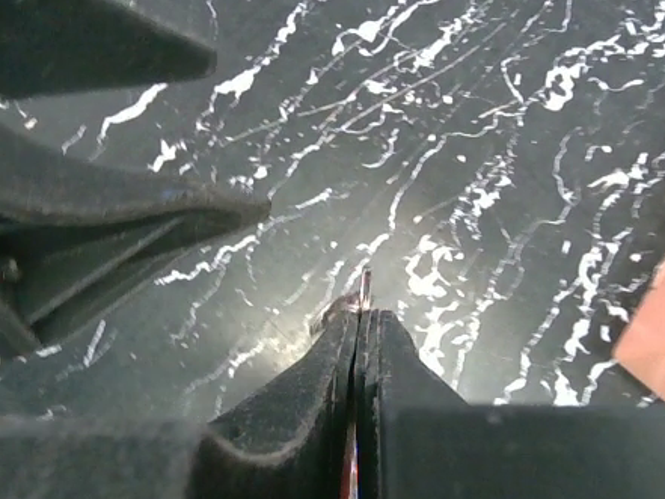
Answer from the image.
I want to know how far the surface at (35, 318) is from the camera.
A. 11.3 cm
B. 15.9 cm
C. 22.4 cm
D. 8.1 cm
B
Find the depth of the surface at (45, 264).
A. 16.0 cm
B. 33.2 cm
A
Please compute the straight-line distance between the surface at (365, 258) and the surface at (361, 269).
0.8 cm.
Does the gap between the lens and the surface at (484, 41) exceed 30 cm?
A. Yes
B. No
A
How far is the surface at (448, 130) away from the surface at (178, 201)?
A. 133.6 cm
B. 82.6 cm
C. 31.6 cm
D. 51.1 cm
C
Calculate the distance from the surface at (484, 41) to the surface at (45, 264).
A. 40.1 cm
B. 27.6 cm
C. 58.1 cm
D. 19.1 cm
A
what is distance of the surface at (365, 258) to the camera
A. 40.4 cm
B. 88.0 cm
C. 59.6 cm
A
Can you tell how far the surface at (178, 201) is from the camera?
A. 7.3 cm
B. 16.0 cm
B
